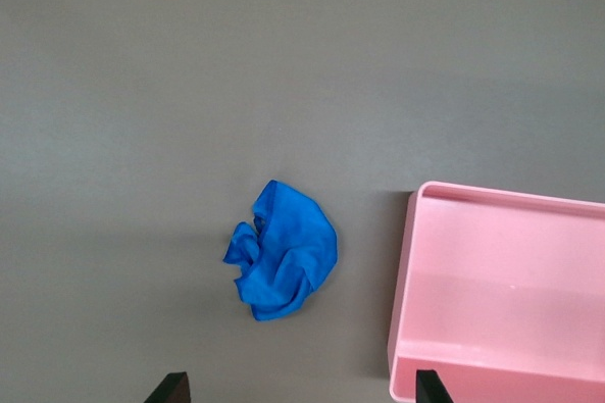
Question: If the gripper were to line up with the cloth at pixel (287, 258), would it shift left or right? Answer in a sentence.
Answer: For alignment with the cloth at pixel (287, 258), the direction of travel is left.

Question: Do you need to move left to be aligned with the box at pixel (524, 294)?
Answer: no

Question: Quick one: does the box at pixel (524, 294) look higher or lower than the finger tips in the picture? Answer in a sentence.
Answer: The box at pixel (524, 294) is higher in the picture.

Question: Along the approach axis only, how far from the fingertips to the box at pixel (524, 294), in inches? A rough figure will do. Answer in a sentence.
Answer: Looking down the gripper's axis, the fingertips are behind the box at pixel (524, 294) by 13 in.

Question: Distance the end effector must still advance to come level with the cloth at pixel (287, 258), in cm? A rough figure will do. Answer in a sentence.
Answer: Looking down the gripper's axis, the fingertips are behind the cloth at pixel (287, 258) by 33 cm.

